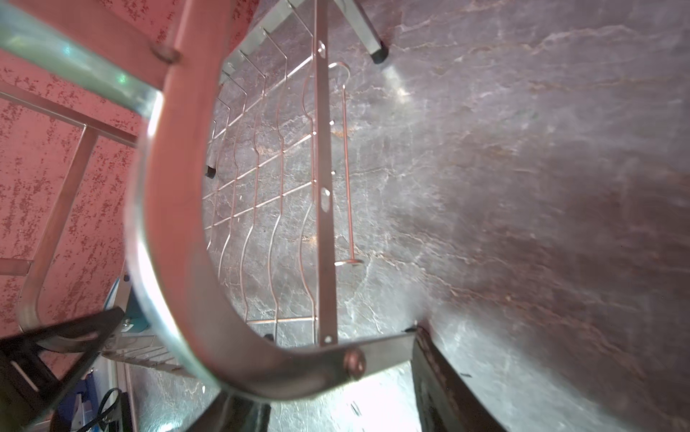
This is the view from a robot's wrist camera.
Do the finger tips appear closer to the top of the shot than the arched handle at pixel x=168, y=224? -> no
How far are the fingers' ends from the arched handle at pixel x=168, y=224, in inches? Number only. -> 2.9
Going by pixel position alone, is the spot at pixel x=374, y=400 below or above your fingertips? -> below
